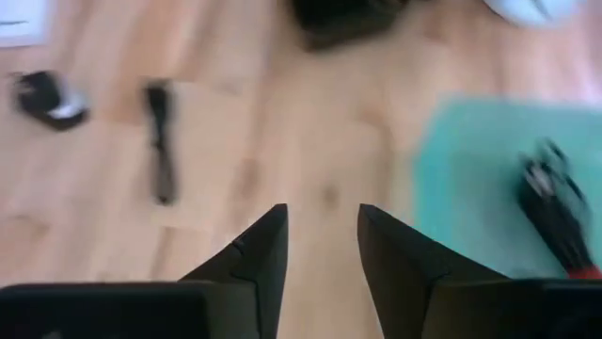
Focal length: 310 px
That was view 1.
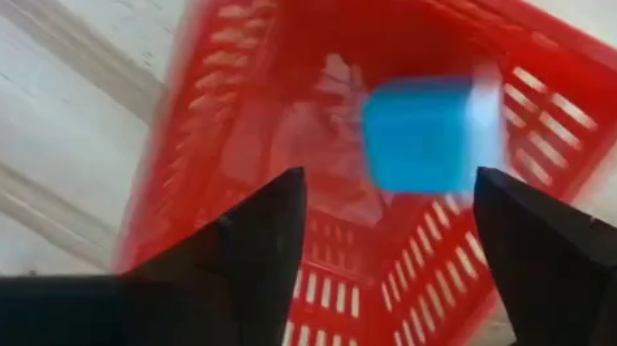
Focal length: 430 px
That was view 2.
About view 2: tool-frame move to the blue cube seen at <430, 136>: 1.3cm to the right, 0.1cm up, 3.0cm forward
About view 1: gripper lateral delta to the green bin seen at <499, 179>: 15.1cm to the right
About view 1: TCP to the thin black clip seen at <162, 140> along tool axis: 15.3cm
